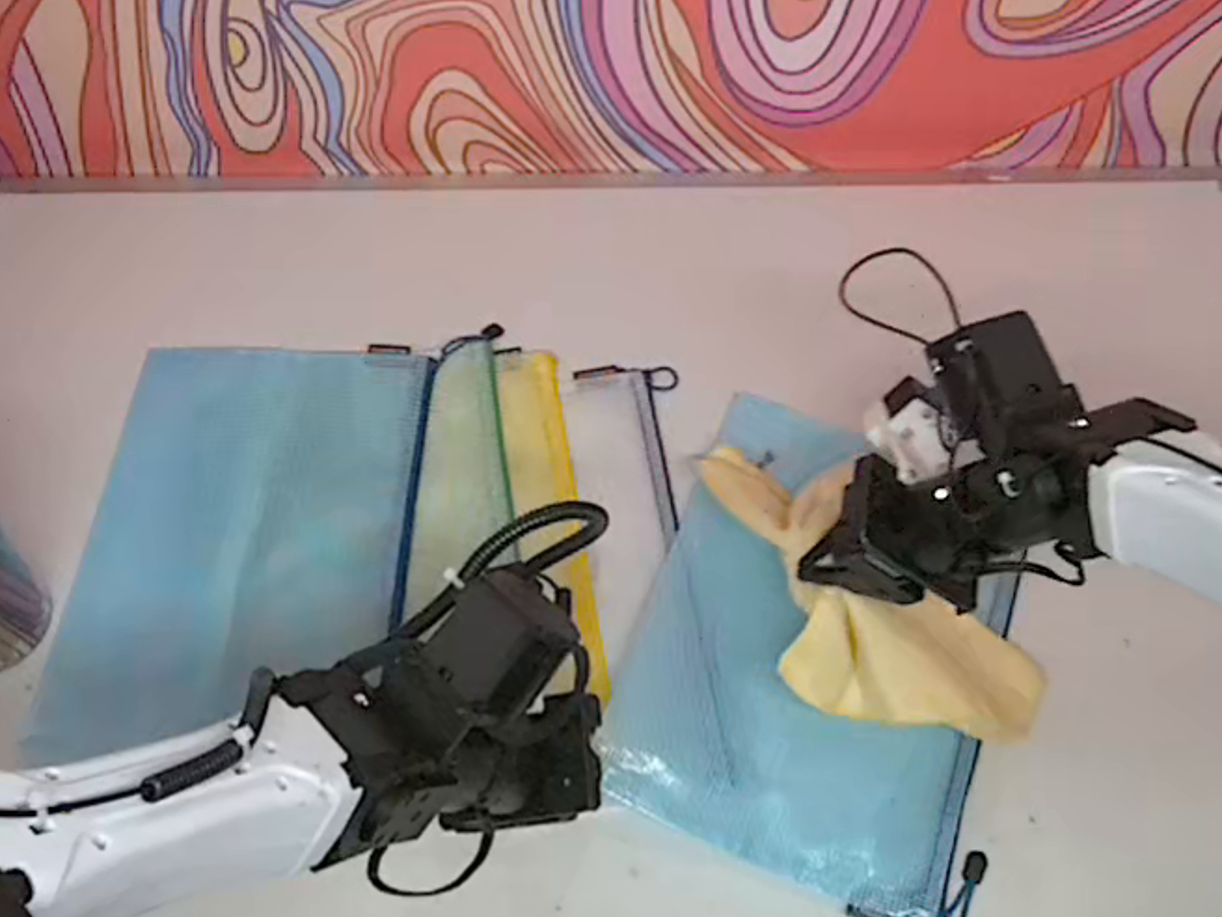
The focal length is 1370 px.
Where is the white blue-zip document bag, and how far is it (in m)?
(626, 424), 1.068 m
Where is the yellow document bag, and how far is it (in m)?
(535, 431), 1.052 m
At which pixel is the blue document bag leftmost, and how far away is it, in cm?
(244, 522), 101.3 cm
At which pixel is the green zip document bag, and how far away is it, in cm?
(462, 494), 101.2 cm
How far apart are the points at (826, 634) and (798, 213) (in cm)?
49.9
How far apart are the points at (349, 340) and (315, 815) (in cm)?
56.0
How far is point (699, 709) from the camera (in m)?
0.909
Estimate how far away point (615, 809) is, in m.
0.862
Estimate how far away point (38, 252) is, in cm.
125.8
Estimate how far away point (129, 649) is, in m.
0.963
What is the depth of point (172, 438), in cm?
105.6
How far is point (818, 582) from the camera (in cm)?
88.0
